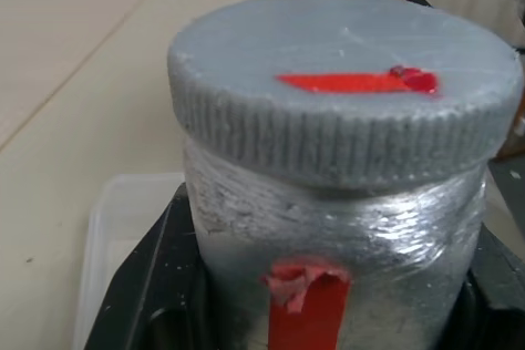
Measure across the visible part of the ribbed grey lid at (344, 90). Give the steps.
Real size ≈ 4.4 cm
Opposite edges: (170, 79), (517, 102)
Size in the image = √((517 - 170)² + (102 - 79)²) = 348 px
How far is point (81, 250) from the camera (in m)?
0.249
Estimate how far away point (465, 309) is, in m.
0.062
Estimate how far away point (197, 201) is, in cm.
6.1
